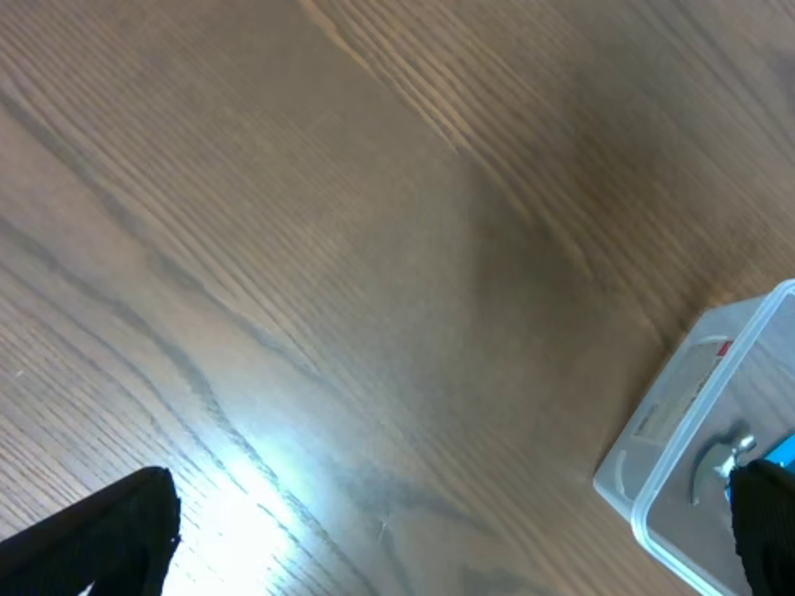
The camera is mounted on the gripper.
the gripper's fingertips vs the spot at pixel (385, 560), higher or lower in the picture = higher
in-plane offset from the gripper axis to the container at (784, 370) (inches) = 9.5 to the right and 6.3 down
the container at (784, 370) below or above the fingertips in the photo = above
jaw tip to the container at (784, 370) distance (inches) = 15.8
